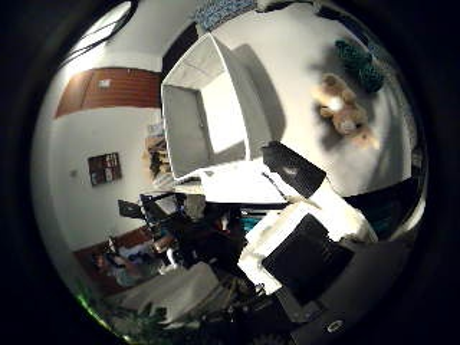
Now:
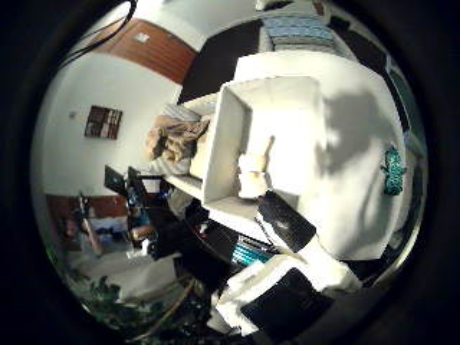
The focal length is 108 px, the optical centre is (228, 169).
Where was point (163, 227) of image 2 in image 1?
[181, 232]
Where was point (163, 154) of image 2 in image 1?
[160, 169]
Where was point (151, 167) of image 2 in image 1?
[158, 185]
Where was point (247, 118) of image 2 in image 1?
[199, 98]
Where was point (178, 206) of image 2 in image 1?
[196, 212]
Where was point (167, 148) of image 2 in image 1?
[162, 162]
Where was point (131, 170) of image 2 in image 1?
[144, 196]
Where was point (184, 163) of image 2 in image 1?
hidden
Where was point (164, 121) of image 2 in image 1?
[151, 141]
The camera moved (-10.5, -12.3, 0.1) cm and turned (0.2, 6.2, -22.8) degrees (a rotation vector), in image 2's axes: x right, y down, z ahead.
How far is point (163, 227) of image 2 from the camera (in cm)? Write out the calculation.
In image 1: (181, 232)
Lens distortion: too large to triangulate
Depth by eye ~ 62.4 cm
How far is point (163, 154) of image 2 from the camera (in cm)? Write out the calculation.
In image 1: (160, 169)
Lens distortion: too large to triangulate
Depth by eye ~ 81.1 cm
